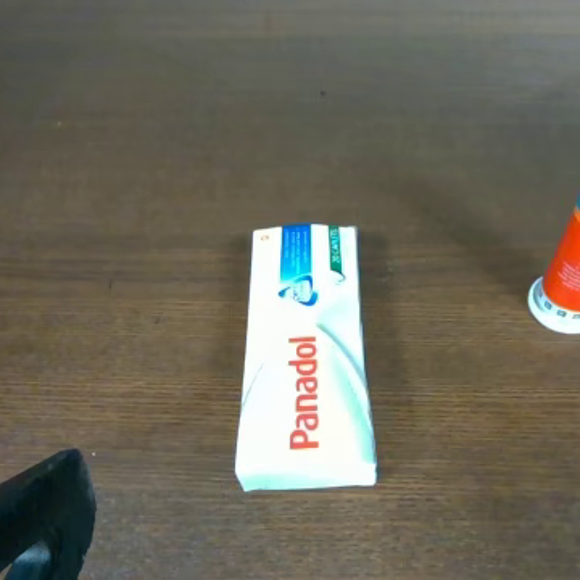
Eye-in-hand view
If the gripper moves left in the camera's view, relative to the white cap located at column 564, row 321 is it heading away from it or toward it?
away from it

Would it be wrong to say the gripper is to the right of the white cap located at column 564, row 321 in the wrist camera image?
yes

